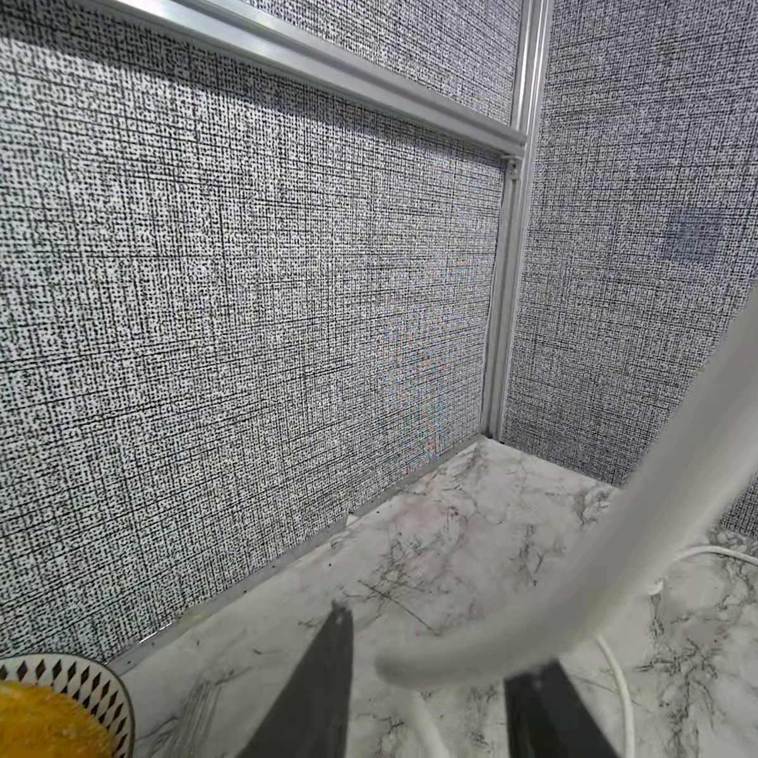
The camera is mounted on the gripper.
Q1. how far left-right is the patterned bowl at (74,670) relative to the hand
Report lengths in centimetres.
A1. left 25.1 centimetres

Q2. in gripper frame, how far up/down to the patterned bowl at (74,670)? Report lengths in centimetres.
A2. down 22.3 centimetres

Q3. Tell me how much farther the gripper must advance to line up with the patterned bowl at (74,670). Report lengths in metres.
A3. 0.125 metres

